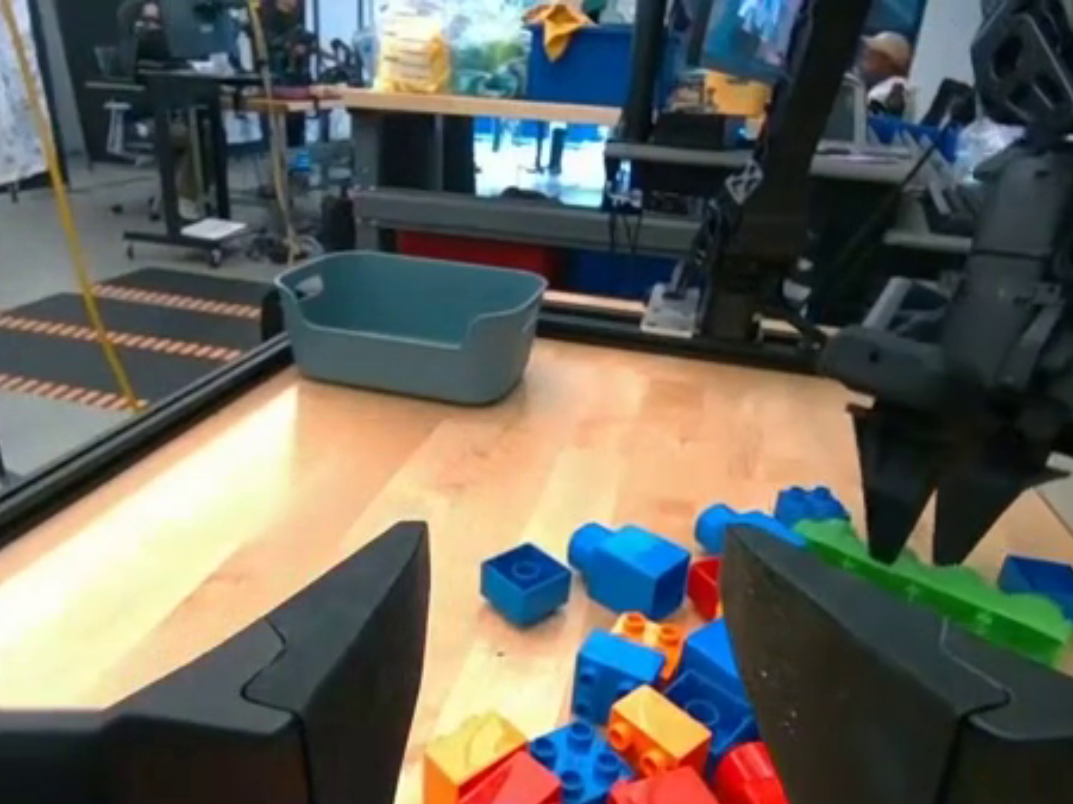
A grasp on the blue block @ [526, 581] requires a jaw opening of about 4 cm.
